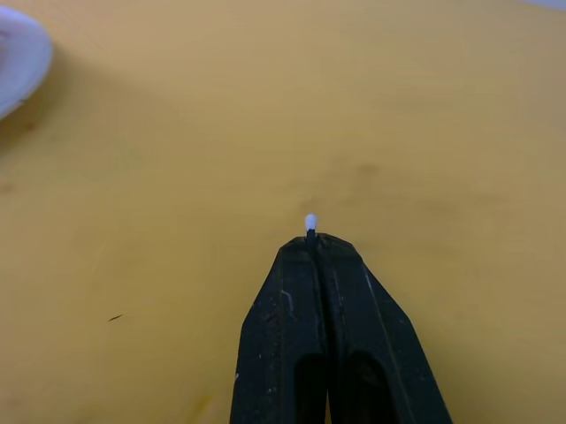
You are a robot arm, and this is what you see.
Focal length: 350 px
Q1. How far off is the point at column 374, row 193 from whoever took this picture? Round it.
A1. 14 centimetres.

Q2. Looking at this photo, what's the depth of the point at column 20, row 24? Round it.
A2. 16 centimetres.

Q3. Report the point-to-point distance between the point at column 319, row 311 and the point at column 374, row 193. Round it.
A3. 8 centimetres.

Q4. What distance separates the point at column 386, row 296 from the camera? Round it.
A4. 7 centimetres.

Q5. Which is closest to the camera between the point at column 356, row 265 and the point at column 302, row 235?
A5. The point at column 356, row 265.

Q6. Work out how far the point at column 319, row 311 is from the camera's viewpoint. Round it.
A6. 7 centimetres.

